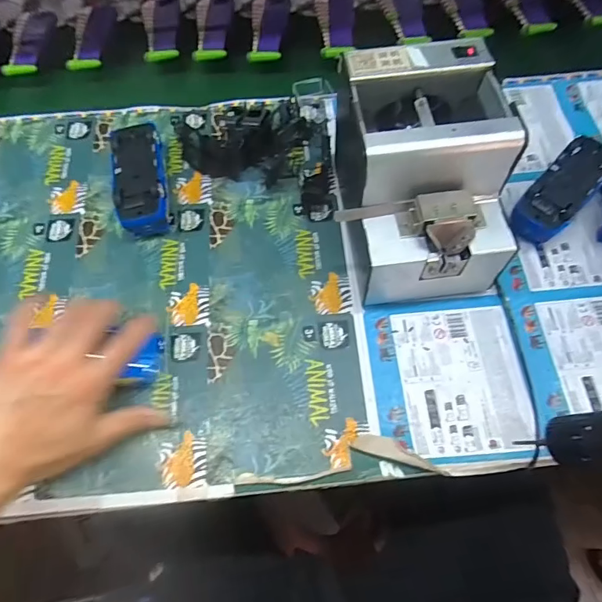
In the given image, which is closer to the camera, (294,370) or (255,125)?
(294,370)

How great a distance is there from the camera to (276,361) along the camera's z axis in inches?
16.30

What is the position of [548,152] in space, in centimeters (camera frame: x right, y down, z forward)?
(28.7, -17.2, 51.2)

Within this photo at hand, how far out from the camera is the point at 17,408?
0.332 m

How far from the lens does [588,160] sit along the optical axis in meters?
0.454

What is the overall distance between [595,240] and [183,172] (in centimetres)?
45.6

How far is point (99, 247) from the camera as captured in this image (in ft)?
1.565

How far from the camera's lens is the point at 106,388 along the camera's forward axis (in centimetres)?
37.0

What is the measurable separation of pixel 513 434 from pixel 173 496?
0.291 metres

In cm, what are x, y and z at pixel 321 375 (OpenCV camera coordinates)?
(1.9, 6.9, 40.8)

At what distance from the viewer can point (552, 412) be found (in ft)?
1.256

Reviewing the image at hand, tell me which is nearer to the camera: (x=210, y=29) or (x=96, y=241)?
(x=96, y=241)

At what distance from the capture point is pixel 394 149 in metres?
0.333

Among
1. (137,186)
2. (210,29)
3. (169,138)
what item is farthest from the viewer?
(210,29)

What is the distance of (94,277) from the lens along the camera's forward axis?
1.510 ft

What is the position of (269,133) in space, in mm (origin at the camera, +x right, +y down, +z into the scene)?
(-35, -186, 494)

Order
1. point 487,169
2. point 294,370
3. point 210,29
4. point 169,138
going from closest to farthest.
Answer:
1. point 487,169
2. point 294,370
3. point 169,138
4. point 210,29

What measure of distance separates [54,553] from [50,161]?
2.843 ft

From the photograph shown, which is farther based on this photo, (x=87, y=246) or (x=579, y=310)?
(x=87, y=246)

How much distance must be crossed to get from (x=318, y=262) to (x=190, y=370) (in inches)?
6.55

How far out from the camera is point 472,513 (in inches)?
23.97

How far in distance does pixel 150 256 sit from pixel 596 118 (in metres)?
0.558

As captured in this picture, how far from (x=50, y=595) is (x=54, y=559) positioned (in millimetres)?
65
